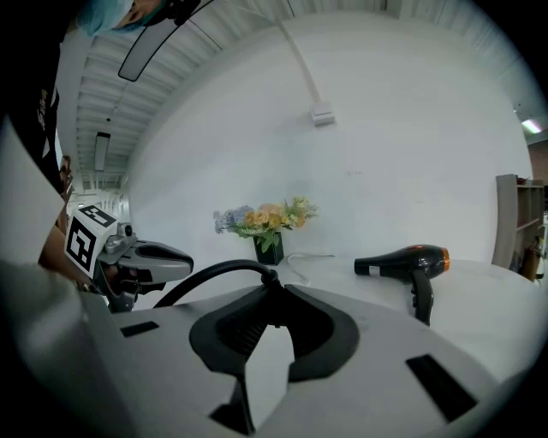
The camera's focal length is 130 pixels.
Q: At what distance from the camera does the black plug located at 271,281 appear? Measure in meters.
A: ~0.103 m
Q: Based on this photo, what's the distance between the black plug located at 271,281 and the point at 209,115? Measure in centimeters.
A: ~106.3 cm
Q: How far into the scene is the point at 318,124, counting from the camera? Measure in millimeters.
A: ~456 mm
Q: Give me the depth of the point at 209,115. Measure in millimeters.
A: ~686 mm
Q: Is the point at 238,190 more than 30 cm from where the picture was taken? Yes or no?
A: yes
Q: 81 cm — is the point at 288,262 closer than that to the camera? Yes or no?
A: yes
